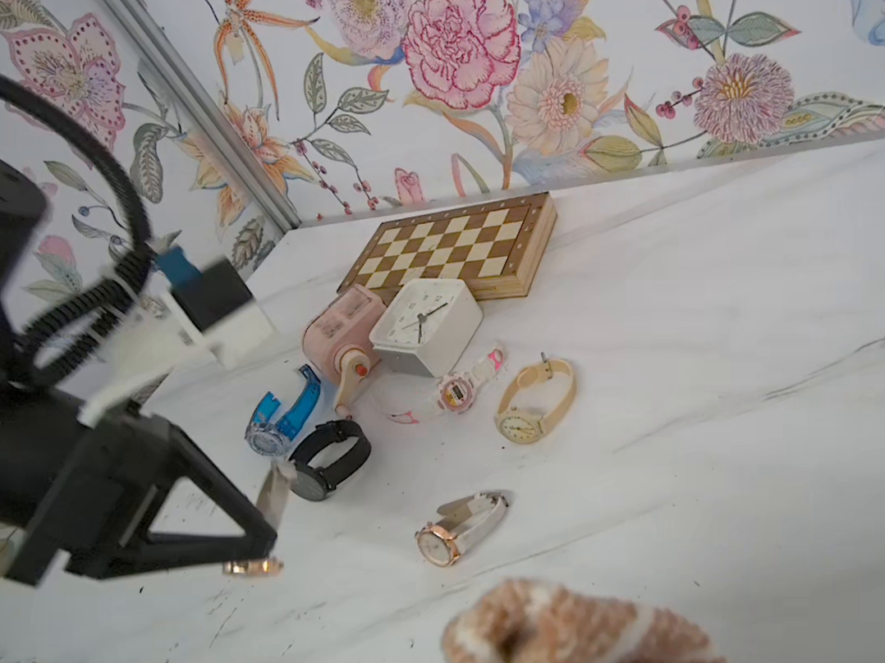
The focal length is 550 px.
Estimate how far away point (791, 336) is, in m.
0.382
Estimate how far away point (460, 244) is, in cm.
59.2
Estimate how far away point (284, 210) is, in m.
0.947
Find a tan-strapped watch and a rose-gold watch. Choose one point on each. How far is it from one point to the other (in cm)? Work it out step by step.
Tan-strapped watch: at (523, 424), depth ~ 41.3 cm
Rose-gold watch: at (447, 537), depth ~ 37.3 cm
Offset across the image ~ 8.5 cm
Depth offset = 41.3 - 37.3 = 4.0 cm
Distance = sqrt(offset across the image**2 + depth offset**2) = sqrt(8.5**2 + 4.0**2) = 9.4 cm
